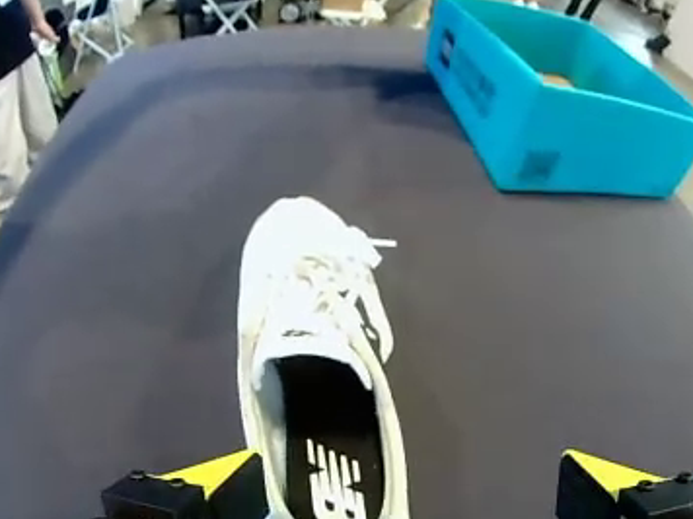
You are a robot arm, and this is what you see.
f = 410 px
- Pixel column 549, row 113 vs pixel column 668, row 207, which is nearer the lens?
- Pixel column 549, row 113.
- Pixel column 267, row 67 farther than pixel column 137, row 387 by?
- 354 millimetres.
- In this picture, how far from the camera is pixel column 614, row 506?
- 61 millimetres.
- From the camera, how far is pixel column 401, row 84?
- 600 millimetres.
